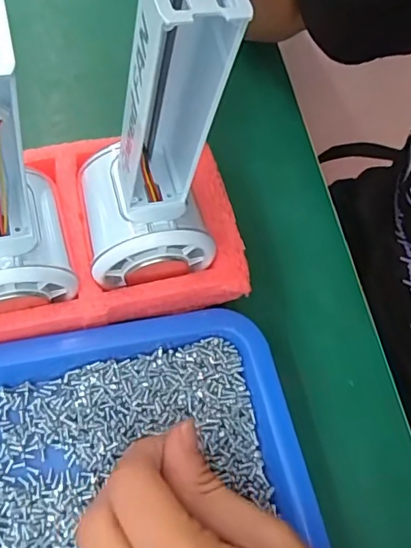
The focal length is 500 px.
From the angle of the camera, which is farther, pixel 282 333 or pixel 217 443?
pixel 282 333

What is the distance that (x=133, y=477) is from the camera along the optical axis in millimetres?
170

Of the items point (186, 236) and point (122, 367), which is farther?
point (122, 367)

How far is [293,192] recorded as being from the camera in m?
0.313

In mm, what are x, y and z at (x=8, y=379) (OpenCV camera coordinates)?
(-95, 50, 232)

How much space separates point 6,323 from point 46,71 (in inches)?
7.39

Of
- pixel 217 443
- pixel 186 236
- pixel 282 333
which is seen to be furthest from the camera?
pixel 282 333

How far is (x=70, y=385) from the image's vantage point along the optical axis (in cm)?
23.8

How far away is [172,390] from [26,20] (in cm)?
27.5

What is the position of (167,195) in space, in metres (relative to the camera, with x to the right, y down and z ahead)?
(-0.018, -0.035, 0.214)

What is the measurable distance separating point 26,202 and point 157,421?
4.66 inches

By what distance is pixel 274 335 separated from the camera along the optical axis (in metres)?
0.280

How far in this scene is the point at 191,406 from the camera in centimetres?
24.2

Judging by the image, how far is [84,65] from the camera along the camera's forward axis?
0.321 metres

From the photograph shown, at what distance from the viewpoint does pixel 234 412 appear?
24.2 cm

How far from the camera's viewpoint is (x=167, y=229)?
0.681ft

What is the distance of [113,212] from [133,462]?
0.330 feet

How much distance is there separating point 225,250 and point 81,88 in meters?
0.161

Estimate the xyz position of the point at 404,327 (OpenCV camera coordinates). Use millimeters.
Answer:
(117, 30, 332)

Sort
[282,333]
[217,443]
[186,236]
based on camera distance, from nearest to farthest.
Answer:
[186,236] → [217,443] → [282,333]

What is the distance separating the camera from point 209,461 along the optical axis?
0.773 ft
